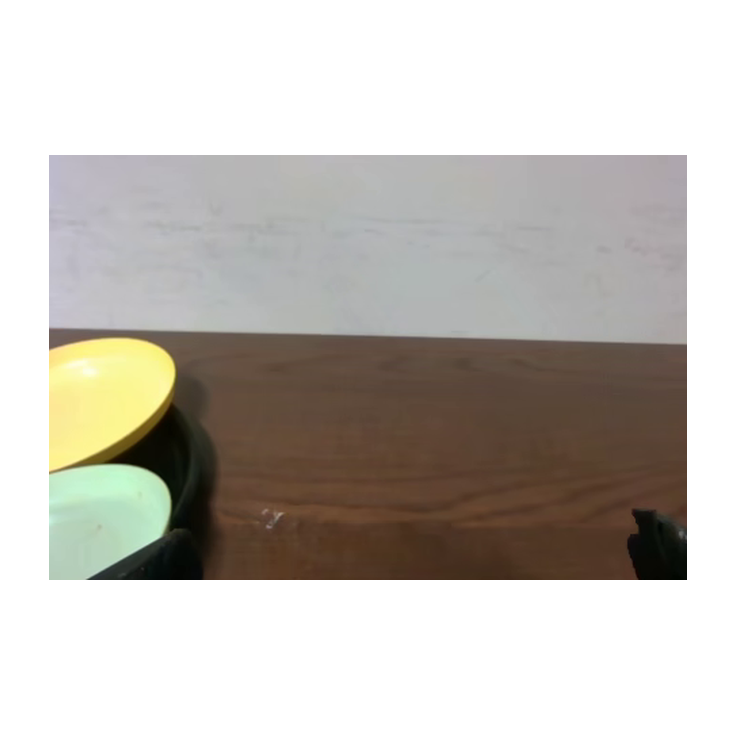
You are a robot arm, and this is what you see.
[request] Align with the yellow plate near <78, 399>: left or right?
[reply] Left.
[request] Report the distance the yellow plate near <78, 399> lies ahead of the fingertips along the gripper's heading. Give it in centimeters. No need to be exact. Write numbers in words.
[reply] Twenty-nine centimetres.
